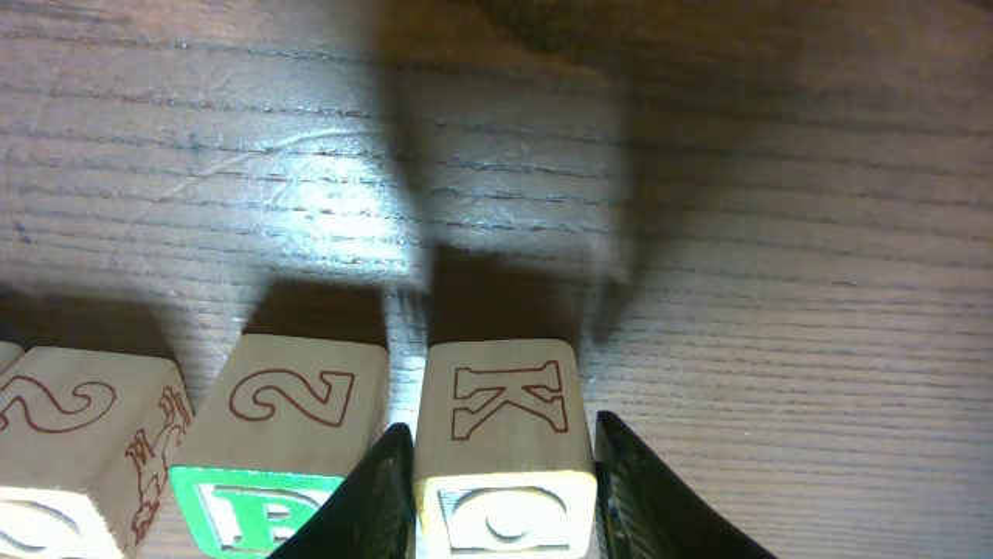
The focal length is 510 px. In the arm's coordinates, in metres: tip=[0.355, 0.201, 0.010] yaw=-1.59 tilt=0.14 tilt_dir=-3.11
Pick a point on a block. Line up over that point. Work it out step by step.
Block: pixel (505, 480)
Where the gripper would land: (490, 462)
Error right in the picture: about 0.002 m
Error up in the picture: about 0.010 m (measured in the arm's xy plane; from this camera angle, the point appears below the landing spot)
Picture right, in the arm's axes = (cos(yaw), sin(yaw)) = (cos(-1.59), sin(-1.59)) = (-0.019, -1.000)
Picture up, in the arm's axes = (-sin(yaw), cos(yaw)) = (1.000, -0.019)
Move = error right * picture right + error up * picture up = 0.002 * (-0.019, -1.000) + 0.010 * (1.000, -0.019) = (0.010, -0.002) m
Goal = tip + move = (0.355, 0.201) + (0.010, -0.002) = (0.365, 0.199) m
Distance to move = sqrt(0.010^2 + (-0.002)^2) = 0.010 m
Already lined up (within 0.02 m)? 0.010 < 0.02, so yes
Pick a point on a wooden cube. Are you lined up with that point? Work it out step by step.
Wooden cube: pixel (290, 416)
Where the gripper would land: (490, 462)
Error right in the picture: about -0.035 m
Error up in the picture: about 0.011 m
Picture right, in the arm's axes = (cos(yaw), sin(yaw)) = (cos(-1.59), sin(-1.59)) = (-0.019, -1.000)
Picture up, in the arm's axes = (-sin(yaw), cos(yaw)) = (1.000, -0.019)
Move = error right * picture right + error up * picture up = -0.035 * (-0.019, -1.000) + 0.011 * (1.000, -0.019) = (0.012, 0.035) m
Goal = tip + move = (0.355, 0.201) + (0.012, 0.035) = (0.367, 0.236) m
Distance to move = sqrt(0.012^2 + 0.035^2) = 0.037 m
Lined up (within 0.02 m)? 0.037 >= 0.02, so no
